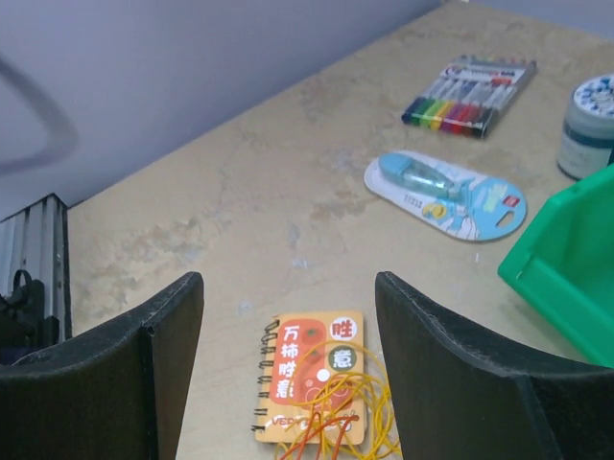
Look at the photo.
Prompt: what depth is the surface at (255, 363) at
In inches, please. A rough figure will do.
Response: Approximately 14 inches.

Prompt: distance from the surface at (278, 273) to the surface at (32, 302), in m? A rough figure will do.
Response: Around 0.30 meters, point to point.

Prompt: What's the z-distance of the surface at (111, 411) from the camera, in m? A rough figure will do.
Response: 0.07 meters, roughly.

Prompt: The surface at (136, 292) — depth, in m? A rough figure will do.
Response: About 0.45 meters from the camera.

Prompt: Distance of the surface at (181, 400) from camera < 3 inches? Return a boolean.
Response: False

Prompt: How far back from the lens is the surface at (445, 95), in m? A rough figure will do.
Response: 0.50 meters or so.

